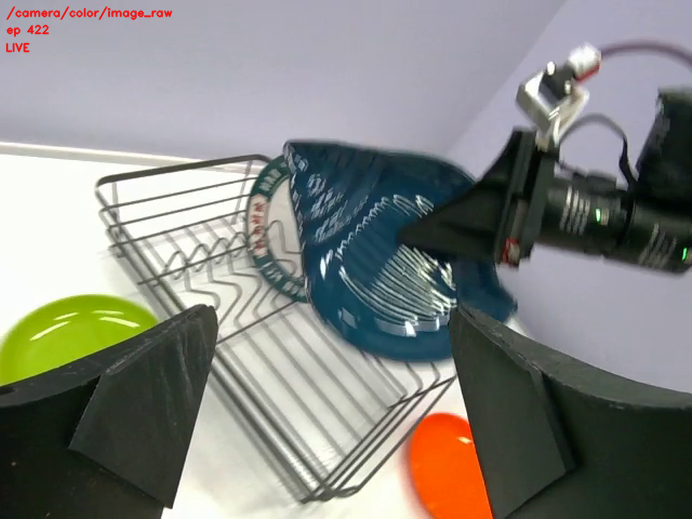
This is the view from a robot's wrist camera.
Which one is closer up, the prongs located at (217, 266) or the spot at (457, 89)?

the prongs located at (217, 266)

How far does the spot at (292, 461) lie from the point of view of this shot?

447mm

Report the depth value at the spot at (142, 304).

487mm

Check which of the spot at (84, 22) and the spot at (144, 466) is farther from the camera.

the spot at (84, 22)

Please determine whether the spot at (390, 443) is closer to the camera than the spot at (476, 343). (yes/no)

no

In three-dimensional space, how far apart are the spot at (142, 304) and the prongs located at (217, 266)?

115mm

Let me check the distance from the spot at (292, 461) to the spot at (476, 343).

387mm

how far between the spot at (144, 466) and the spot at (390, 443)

473mm

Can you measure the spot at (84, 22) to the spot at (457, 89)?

652mm

